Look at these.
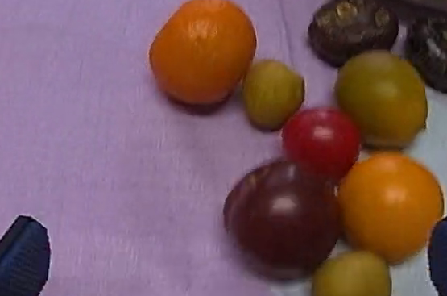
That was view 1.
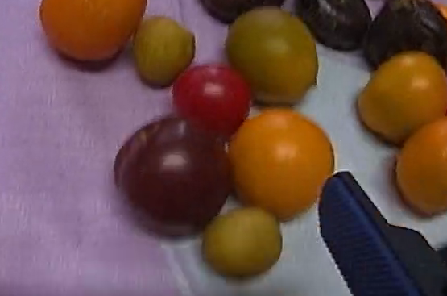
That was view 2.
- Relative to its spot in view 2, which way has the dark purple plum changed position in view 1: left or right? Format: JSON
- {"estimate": "right"}
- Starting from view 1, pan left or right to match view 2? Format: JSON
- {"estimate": "right"}
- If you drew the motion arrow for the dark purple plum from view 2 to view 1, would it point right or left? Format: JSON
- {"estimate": "right"}
